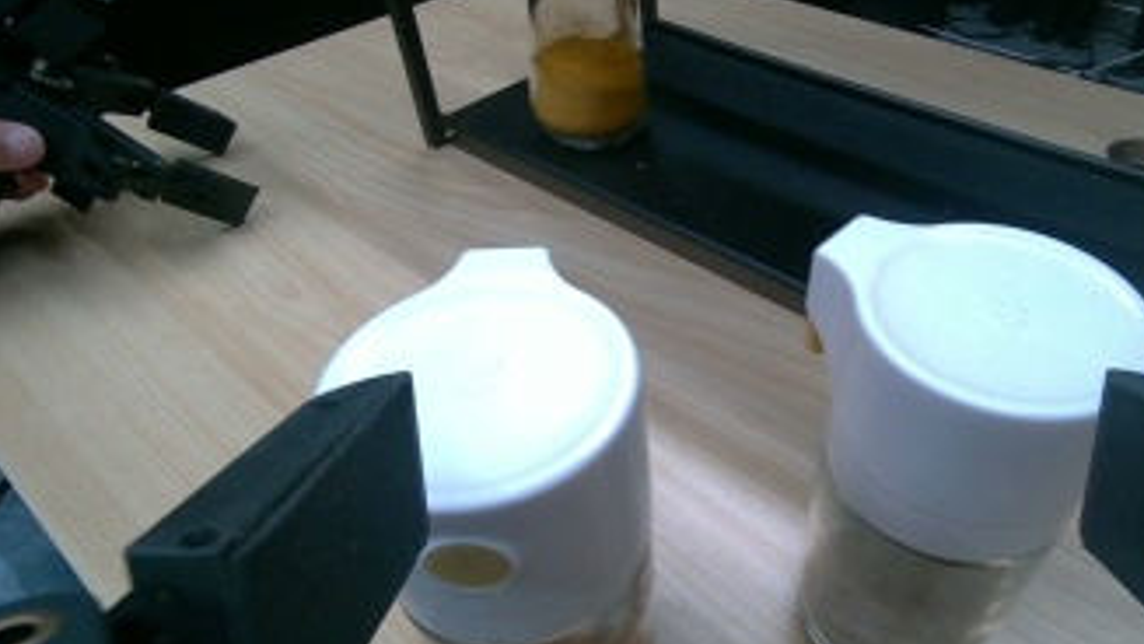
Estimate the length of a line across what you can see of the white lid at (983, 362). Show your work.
Physical size ≈ 7.4 cm
Opposite edges: (972, 561), (991, 226)
Size in pixels = sqrt((991 - 972)^2 + (561 - 226)^2) = 336 px
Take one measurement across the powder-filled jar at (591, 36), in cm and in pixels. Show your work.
Physical size ≈ 5.4 cm
Opposite edges: (538, 39), (643, 34)
Size in pixels = sqrt((643 - 538)^2 + (39 - 34)^2) = 105 px
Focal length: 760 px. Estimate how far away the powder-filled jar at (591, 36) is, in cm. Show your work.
Depth = focal length * physical size / size in pixels = 760 * 5.4 / 105 = 39.1 cm
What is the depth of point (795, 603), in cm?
24.6
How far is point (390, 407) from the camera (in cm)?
8.3
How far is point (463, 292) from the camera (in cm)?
15.6
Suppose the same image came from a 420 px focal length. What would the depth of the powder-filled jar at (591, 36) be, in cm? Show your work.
Depth = focal length * physical size / size in pixels = 420 * 5.4 / 105 = 21.6 cm
